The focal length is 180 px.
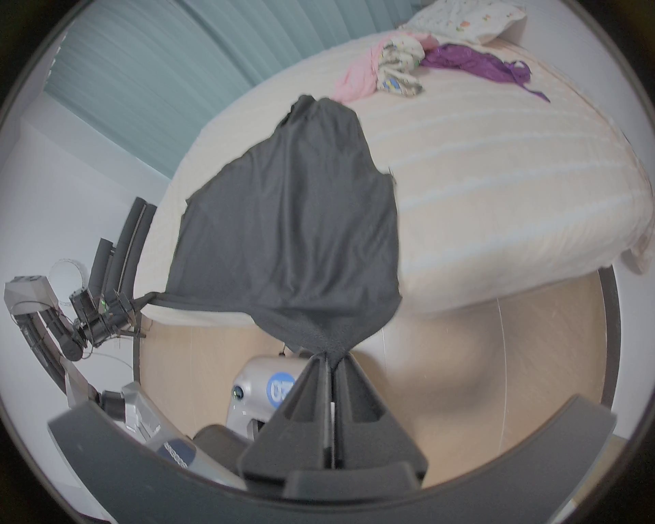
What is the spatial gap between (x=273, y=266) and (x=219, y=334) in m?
0.884

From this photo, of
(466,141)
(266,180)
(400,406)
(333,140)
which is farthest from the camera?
(400,406)

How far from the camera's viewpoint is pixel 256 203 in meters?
0.319

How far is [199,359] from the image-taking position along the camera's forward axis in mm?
865

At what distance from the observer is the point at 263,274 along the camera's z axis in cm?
25.6

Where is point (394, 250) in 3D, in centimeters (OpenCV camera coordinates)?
(7.8, -1.3, 19.7)

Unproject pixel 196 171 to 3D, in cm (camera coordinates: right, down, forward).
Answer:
(-57.1, -39.5, 61.4)

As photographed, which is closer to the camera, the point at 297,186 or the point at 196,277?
the point at 297,186

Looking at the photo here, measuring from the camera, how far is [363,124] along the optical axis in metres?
0.283

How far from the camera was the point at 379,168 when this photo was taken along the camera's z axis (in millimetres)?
240

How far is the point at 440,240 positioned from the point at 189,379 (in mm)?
1488

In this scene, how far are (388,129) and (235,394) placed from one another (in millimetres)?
712

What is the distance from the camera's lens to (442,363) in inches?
17.52

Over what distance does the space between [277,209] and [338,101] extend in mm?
318

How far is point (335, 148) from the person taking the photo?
281 millimetres

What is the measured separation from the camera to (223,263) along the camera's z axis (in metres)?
0.315

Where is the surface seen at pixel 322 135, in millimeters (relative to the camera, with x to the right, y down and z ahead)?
(-8, -251, 305)

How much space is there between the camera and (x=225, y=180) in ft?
1.378

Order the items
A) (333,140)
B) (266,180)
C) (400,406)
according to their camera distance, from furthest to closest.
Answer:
1. (400,406)
2. (266,180)
3. (333,140)

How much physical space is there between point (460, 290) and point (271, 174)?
0.388 metres

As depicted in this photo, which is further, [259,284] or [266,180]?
[266,180]
